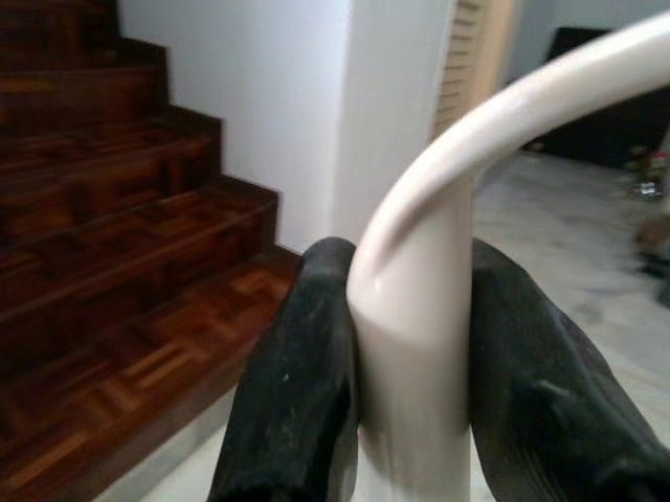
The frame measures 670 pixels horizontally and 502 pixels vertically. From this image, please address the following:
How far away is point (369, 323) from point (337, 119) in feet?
3.19

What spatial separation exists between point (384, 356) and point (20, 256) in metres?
1.03

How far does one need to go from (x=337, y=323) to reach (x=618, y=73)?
2.12 inches

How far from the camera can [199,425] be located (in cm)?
90.0

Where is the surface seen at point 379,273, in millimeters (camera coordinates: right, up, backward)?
(7, -4, -64)

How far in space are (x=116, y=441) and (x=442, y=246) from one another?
901 millimetres

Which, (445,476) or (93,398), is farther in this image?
(93,398)

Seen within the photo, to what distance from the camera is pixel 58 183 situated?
3.106ft

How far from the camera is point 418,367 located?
67 mm

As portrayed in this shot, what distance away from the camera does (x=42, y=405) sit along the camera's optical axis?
2.601ft

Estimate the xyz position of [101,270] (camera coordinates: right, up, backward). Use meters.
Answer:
(-0.481, -0.052, -0.864)

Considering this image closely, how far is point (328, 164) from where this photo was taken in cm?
101.3

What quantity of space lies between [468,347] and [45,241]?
1068 mm

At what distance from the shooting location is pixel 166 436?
2.788 ft

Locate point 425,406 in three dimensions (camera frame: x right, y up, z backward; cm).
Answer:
(1.5, -2.7, -7.0)

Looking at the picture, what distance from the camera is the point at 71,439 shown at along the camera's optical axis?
2.502ft

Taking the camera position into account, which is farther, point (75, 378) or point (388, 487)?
point (75, 378)

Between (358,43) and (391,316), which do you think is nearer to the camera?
(391,316)

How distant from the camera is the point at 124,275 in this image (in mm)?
910

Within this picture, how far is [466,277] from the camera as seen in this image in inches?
2.55
